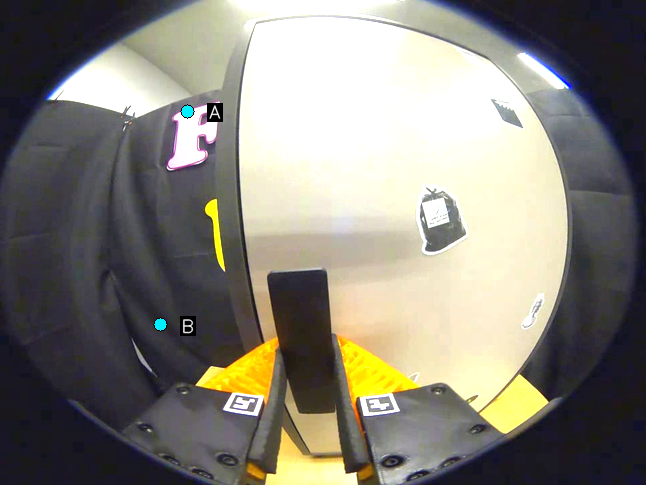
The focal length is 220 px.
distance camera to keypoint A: 59.6 centimetres
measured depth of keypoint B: 59.5 centimetres
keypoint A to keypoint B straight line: 99.6 centimetres
